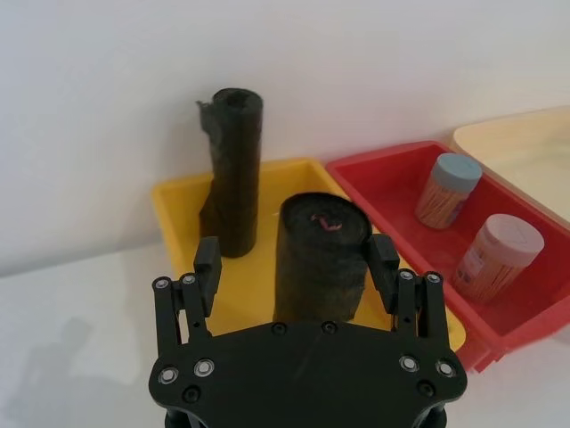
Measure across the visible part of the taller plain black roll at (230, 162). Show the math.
True span ≈ 16.4 cm
Edges: (230, 88), (230, 257)
Apparent span = 257 − 88 = 169 px
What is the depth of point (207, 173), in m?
0.358
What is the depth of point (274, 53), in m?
0.301
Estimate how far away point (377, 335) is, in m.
0.113
